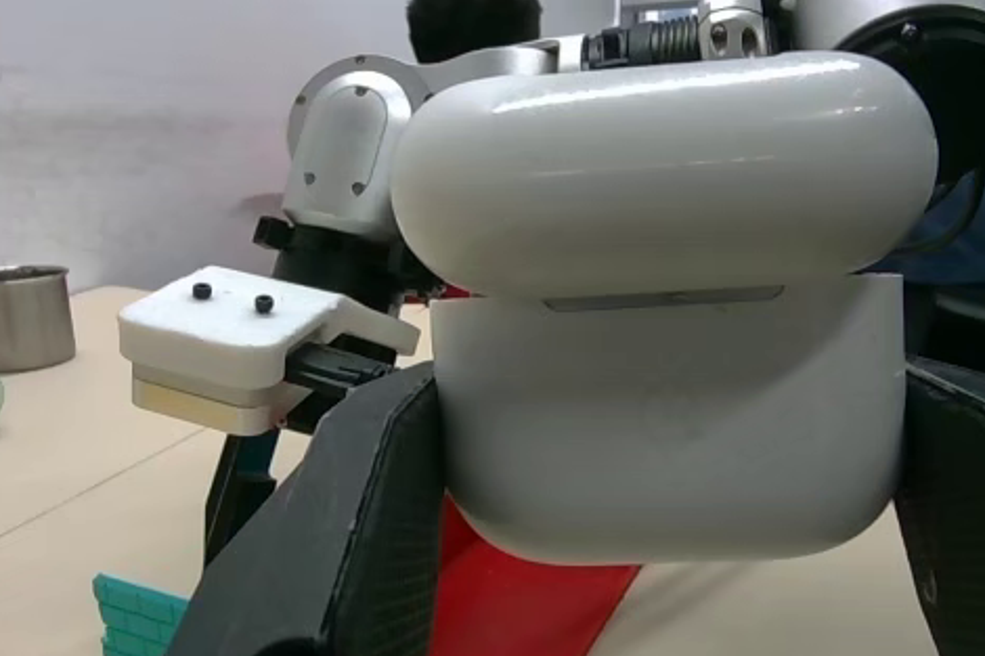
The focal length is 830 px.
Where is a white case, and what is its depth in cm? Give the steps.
Pixel: (665, 321)
Opposite edges: (446, 439), (902, 411)
Span in pixels = √((902 - 446)² + (439 - 411)²) = 457 px
Actual span ≈ 5.0 cm
Depth = focal length · actual span / span in pixels = 830 · 5.0 / 457 = 9.1 cm
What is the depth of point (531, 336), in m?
0.09
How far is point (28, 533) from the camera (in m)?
0.39
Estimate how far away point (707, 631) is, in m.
0.32
